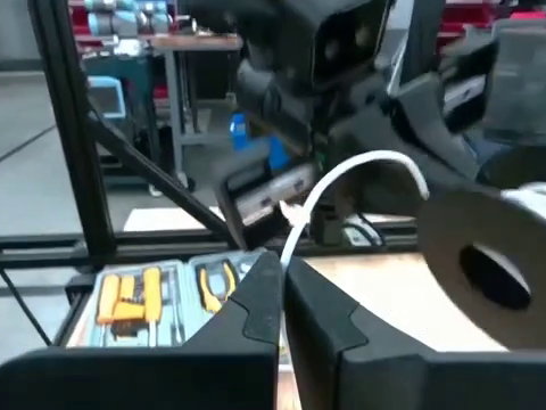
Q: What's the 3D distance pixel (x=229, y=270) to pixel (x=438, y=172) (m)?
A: Looks like 0.397 metres.
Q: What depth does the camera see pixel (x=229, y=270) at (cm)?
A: Its depth is about 51.6 centimetres.
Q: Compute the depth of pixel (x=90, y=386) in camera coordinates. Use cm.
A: It's roughly 3.4 centimetres from the lens.
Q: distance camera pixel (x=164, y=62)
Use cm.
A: 221.9 centimetres from the camera.
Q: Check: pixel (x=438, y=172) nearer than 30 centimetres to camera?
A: Yes.
